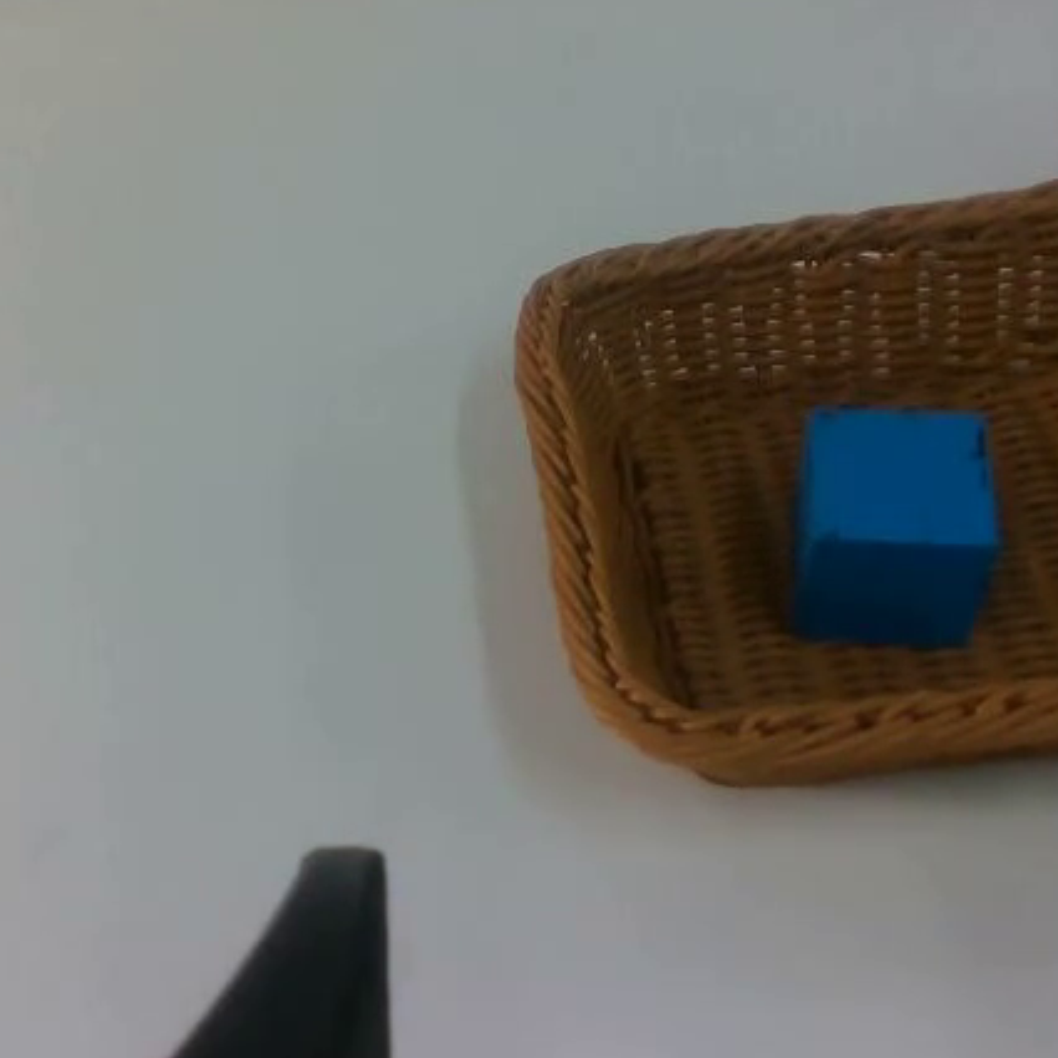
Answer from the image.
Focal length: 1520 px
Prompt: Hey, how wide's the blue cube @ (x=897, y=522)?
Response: 5.4 centimeters.

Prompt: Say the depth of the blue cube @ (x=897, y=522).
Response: 42.1 centimeters.

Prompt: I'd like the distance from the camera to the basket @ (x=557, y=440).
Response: 44.8 centimeters.

